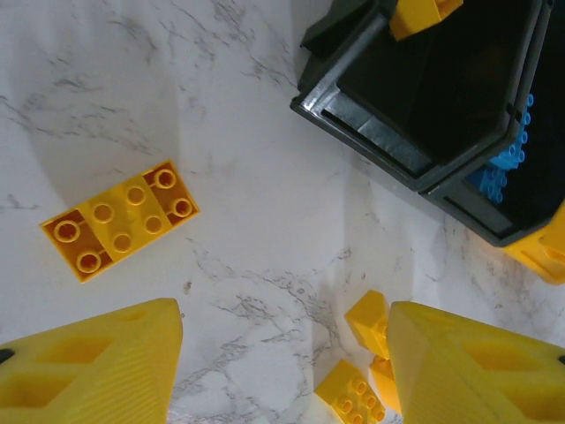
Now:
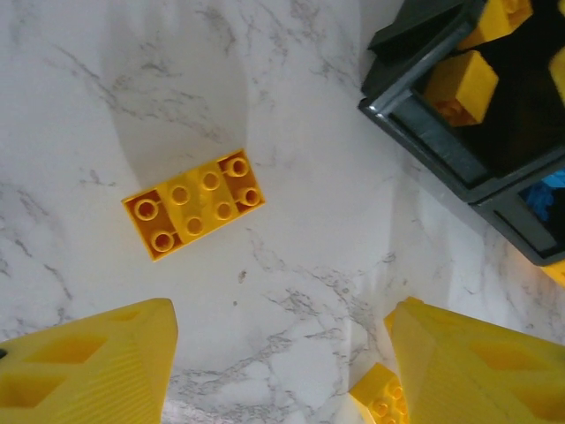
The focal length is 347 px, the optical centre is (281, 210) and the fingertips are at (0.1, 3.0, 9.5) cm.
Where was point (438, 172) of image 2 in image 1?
[382, 164]
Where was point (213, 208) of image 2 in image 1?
[142, 223]
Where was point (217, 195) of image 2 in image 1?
[145, 209]
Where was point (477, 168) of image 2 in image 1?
[420, 157]
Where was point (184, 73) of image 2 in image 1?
[103, 87]
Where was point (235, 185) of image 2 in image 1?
[165, 197]
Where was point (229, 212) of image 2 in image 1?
[160, 225]
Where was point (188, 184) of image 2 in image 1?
[112, 201]
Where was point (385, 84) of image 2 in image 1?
[314, 81]
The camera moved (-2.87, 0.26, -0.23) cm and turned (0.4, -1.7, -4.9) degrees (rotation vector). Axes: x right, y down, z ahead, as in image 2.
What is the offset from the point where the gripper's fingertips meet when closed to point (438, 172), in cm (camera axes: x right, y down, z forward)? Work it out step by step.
In image 1: (382, 164)
Lens distortion: small
Without the rotation = (382, 164) rotated by (-0.4, 1.7, 4.9) degrees = (397, 175)
Disparity in x = 397 - 438 = -41 px
Pixels from centre = 397 - 281 = 116 px
Depth = (focal length * move right - pixels from centre * move ahead) / disparity = (347 * (-2.87) - 116 * (-0.23)) / (-41) = (-995.89 - (-26.68)) / (-41) = -969.21 / (-41) = 23.6 cm
Right of the camera = (x - centre x) * depth / focal length = (438 - 281) * 23.6 / 347 = 10.7 cm
Down from the camera = (y - centre y) * depth / focal length = (172 - 210) * 23.6 / 347 = -2.6 cm
From the fingertips = (right, down, depth) - fingertips = (10.7, -2.6, 23.6) - (0.1, 3.0, 9.5) = (10.6, -5.6, 14.1) cm
Would the fingertips close on that exact spot? no
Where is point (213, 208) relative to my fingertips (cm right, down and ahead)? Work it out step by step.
In image 1: (142, 223)
Lens distortion: small
Without the rotation = (142, 223) rotated by (-0.4, 1.7, 4.9) degrees = (153, 214)
Disparity in x = 153 - 213 = -60 px
Pixels from centre = 153 - 281 = -128 px
Depth = (focal length * move right - pixels from centre * move ahead) / disparity = (347 * (-2.87) - (-128) * (-0.23)) / (-60) = (-995.89 - 29.44) / (-60) = -1025.33 / (-60) = 17.1 cm
Right of the camera = (x - centre x) * depth / focal length = (213 - 281) * 17.1 / 347 = -3.4 cm
Down from the camera = (y - centre y) * depth / focal length = (208 - 210) * 17.1 / 347 = -0.1 cm
From the fingertips = (right, down, depth) - fingertips = (-3.4, -0.1, 17.1) - (0.1, 3.0, 9.5) = (-3.5, -3.1, 7.6) cm
Would the fingertips close on that exact spot? no
